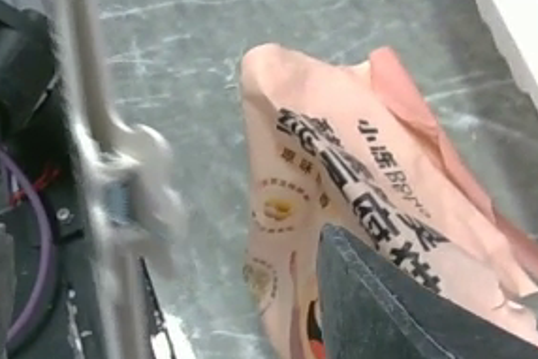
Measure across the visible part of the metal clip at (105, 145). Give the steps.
Real size ~ 2.3 cm
Endpoints: (74, 151), (161, 136)
Size in pixels = sqrt((161 - 74)**2 + (151 - 136)**2) = 88 px
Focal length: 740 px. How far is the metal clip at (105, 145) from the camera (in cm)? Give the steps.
Distance = focal length * real size / size in pixels = 740 * 2.3 / 88 = 19.3 cm
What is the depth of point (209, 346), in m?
0.512
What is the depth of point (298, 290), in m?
0.416
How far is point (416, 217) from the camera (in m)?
0.367
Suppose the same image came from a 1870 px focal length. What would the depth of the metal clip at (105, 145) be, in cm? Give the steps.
Distance = focal length * real size / size in pixels = 1870 * 2.3 / 88 = 48.9 cm
